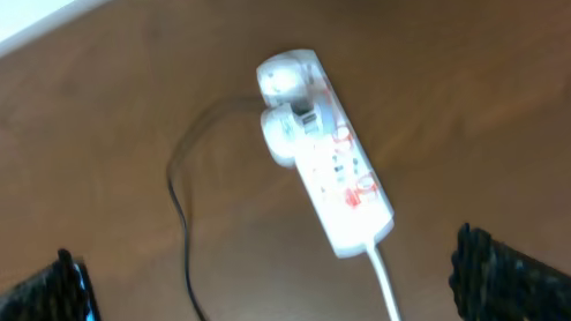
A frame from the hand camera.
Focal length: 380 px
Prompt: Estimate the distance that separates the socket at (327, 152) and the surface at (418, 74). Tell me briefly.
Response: 12.9 cm or so.

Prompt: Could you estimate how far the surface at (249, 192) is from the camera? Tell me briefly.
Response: 41.1 cm, roughly.

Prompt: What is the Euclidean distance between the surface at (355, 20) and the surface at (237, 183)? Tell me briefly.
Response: Around 22.2 cm.

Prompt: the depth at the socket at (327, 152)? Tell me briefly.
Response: About 37.7 cm from the camera.

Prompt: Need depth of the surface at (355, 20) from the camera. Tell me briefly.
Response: 41.3 cm, roughly.

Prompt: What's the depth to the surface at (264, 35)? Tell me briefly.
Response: The depth is 42.7 cm.

